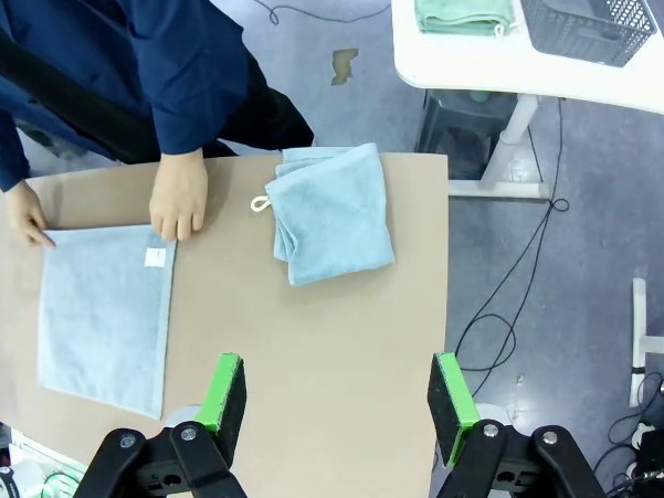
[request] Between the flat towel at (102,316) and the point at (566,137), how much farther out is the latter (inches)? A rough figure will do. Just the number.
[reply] 30
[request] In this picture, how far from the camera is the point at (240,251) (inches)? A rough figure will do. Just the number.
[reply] 24
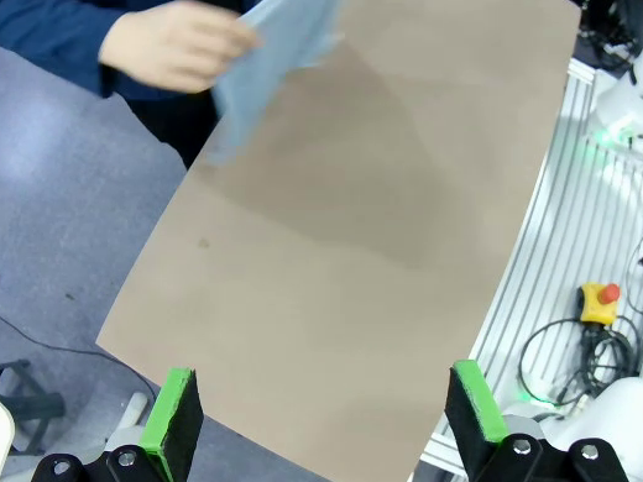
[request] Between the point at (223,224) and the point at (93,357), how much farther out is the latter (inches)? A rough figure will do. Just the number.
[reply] 33
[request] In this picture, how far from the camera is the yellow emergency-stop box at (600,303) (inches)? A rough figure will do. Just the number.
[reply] 31
